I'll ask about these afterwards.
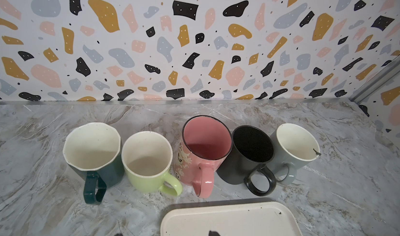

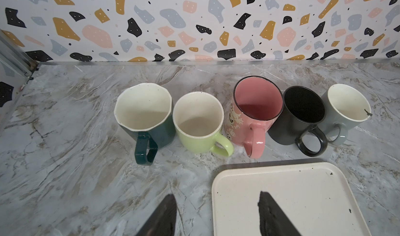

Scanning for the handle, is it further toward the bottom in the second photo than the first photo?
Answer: no
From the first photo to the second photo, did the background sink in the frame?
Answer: no
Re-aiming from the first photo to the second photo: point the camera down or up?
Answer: down
